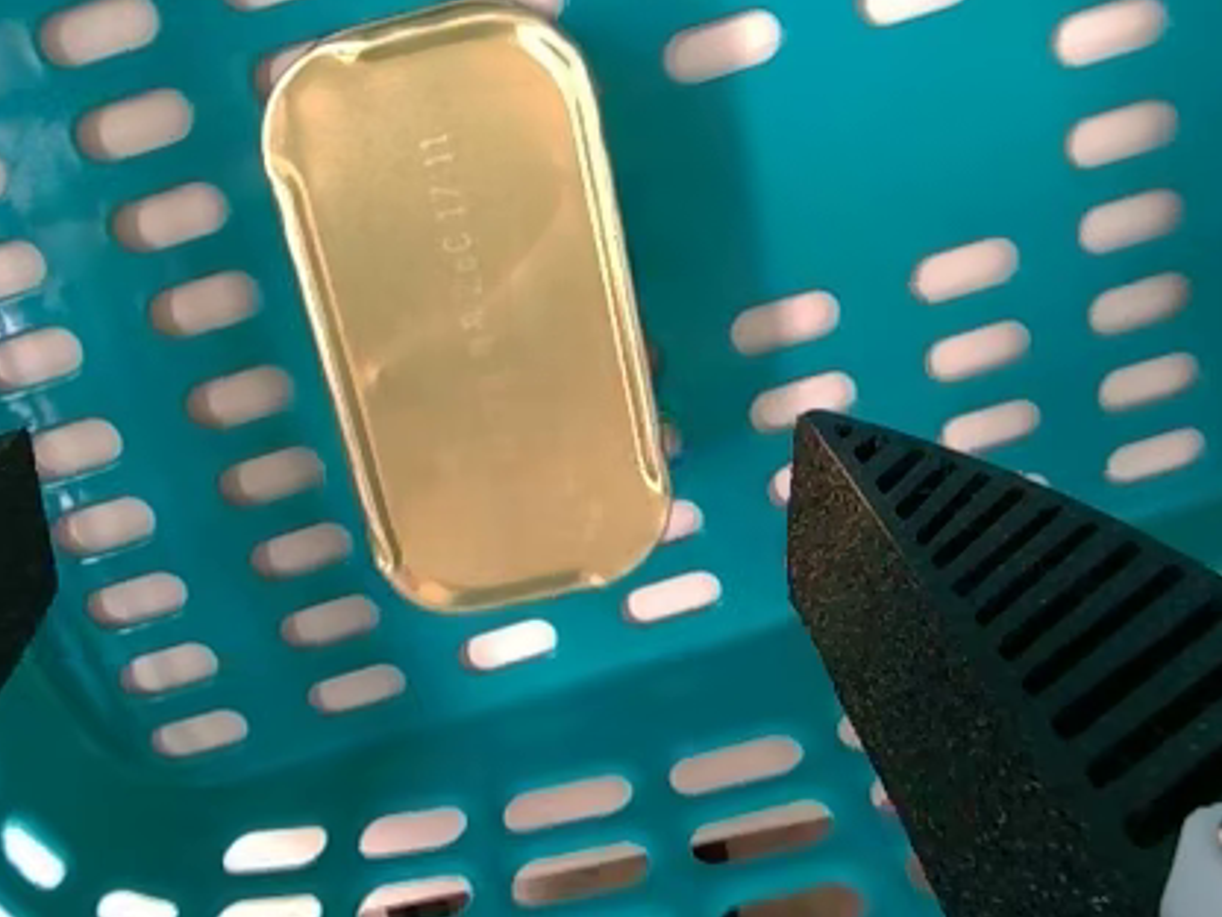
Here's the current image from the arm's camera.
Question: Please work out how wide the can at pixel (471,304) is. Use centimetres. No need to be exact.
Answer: approximately 5 centimetres

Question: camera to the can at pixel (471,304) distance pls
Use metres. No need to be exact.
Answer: approximately 0.17 metres

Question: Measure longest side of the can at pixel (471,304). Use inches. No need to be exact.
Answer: approximately 4 inches

